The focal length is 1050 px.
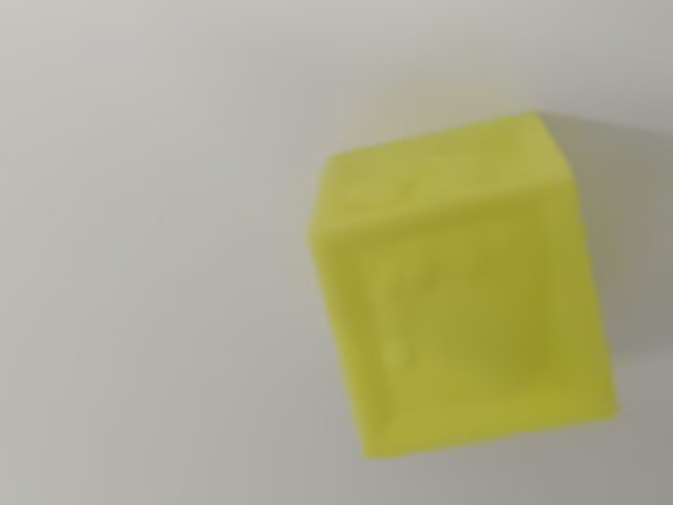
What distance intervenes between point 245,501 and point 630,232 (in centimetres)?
12.5

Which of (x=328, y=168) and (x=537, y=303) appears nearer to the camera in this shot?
(x=537, y=303)

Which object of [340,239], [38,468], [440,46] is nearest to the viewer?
[340,239]

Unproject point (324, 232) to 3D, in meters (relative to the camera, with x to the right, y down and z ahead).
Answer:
(-0.002, -0.004, 0.212)

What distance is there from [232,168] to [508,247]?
0.260 feet

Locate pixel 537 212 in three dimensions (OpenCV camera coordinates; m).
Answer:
(0.040, -0.008, 0.207)

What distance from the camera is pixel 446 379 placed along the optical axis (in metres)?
0.220

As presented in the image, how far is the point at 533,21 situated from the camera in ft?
0.789

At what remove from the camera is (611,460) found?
27.8 centimetres

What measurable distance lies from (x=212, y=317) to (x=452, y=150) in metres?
0.079

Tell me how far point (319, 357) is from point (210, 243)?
4.1 cm

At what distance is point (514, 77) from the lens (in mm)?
245

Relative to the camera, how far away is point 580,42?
0.792ft

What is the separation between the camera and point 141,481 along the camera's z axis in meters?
0.289

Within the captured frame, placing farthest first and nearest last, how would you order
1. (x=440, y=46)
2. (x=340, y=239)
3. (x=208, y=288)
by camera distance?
(x=208, y=288)
(x=440, y=46)
(x=340, y=239)

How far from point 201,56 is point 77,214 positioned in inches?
2.01

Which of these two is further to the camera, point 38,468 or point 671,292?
point 38,468

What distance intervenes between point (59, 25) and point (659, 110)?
14.4 centimetres

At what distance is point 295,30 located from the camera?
0.804 feet

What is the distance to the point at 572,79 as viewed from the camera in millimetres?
244

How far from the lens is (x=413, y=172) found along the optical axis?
0.752 feet

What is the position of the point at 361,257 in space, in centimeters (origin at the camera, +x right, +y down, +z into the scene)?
(0.5, 0.1, 21.3)

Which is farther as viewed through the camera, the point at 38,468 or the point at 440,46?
the point at 38,468
